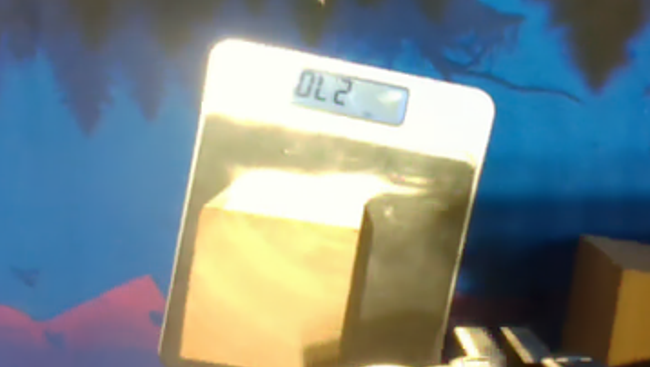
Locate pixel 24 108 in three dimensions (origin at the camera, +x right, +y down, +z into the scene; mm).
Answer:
(-115, -29, 319)

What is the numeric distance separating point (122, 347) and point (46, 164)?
0.253ft

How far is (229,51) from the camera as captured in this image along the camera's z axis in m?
0.304

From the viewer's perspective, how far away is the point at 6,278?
0.328 meters

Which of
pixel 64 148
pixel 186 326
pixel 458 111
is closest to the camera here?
pixel 186 326

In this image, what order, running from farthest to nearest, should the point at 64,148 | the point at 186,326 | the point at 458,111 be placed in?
the point at 64,148 → the point at 458,111 → the point at 186,326

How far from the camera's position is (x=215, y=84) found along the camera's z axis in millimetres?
304

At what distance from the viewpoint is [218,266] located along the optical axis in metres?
0.251

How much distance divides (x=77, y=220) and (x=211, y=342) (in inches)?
3.87

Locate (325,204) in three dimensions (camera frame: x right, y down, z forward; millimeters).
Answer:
(0, 7, 281)

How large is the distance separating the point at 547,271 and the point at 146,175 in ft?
0.519

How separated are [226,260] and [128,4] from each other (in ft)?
0.387

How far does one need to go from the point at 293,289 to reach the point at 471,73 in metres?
0.112

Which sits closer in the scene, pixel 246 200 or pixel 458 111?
pixel 246 200

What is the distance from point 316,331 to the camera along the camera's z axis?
25.1cm

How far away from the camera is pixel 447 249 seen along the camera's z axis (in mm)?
302

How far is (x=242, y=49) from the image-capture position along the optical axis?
0.303 meters

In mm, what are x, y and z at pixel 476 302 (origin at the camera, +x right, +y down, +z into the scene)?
(58, 46, 315)

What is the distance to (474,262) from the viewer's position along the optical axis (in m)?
0.313

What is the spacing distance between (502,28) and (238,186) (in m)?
0.114

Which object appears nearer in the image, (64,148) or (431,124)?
(431,124)

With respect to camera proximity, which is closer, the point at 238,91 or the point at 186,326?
the point at 186,326

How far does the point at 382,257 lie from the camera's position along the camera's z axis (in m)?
0.303
